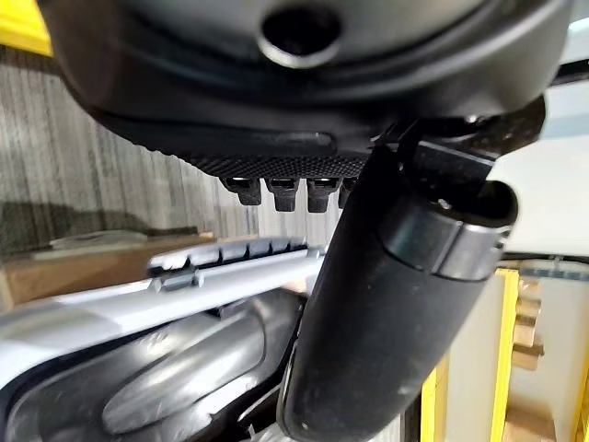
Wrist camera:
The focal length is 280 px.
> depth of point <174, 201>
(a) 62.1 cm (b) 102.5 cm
(a)
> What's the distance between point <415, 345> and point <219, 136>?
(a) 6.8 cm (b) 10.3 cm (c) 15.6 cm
(a)
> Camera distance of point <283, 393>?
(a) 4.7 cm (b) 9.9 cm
(b)
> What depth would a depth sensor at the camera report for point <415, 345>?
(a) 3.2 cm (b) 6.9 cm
(b)
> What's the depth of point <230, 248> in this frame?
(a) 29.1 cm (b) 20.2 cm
(a)
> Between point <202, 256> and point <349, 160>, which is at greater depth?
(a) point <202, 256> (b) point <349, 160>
(a)
